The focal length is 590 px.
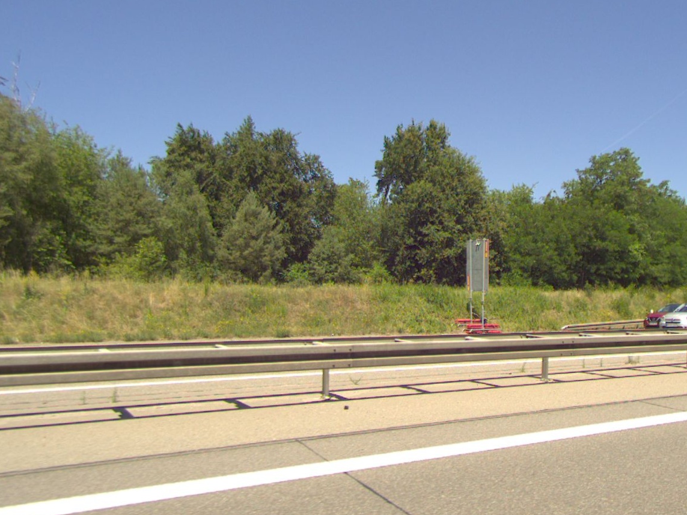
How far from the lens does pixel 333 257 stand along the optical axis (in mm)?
53953

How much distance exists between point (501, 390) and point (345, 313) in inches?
873

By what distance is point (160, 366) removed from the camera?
6.67m

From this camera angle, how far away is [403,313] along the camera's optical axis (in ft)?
103

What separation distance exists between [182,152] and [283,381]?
191ft

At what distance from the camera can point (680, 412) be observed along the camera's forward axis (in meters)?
6.54

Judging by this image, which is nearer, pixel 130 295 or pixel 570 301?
pixel 130 295

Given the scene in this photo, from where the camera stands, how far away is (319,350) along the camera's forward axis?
748 centimetres

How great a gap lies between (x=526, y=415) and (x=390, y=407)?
1.57 metres

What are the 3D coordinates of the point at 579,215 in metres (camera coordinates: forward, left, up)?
(47.48, -19.50, 3.37)

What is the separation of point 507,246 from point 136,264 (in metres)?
29.3

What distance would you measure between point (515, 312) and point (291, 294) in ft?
43.9

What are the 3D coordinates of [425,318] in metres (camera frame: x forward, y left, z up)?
(30.78, -4.37, -3.08)

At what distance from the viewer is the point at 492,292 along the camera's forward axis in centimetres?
3578

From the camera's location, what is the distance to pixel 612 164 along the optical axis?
182ft

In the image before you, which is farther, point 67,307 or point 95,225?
point 95,225

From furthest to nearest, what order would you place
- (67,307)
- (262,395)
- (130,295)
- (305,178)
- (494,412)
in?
(305,178)
(130,295)
(67,307)
(262,395)
(494,412)

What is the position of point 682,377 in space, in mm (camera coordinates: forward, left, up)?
(9108, -5517, -1871)

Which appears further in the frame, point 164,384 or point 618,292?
point 618,292

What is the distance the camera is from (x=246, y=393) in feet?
25.3

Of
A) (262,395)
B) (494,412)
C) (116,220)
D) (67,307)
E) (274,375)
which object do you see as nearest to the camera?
(494,412)

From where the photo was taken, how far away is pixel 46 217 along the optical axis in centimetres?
4527

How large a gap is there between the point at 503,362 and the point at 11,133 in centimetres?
4198
